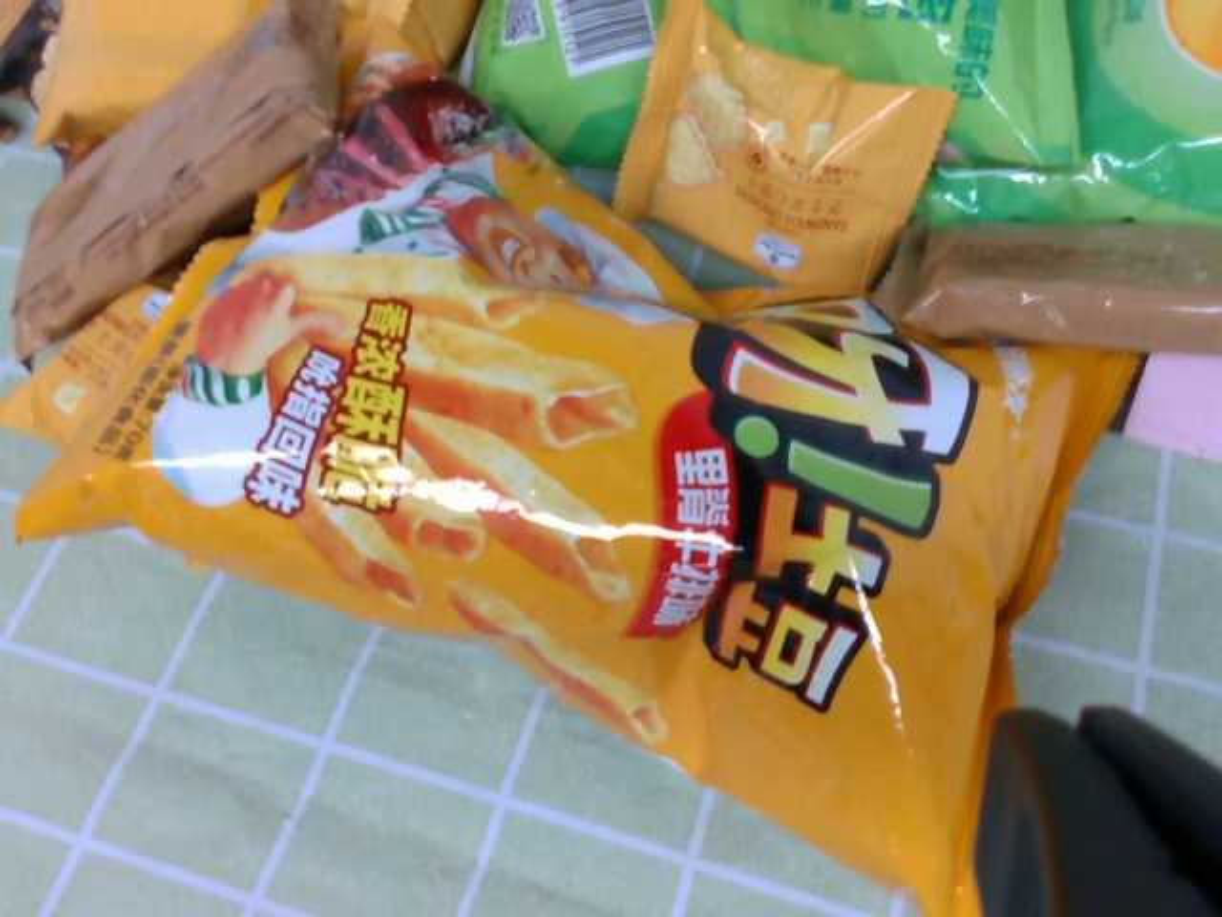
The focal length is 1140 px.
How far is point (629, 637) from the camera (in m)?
0.250
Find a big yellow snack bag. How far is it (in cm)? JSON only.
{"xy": [554, 459], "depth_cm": 23.9}
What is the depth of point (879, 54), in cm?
31.3
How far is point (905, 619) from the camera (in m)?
0.241
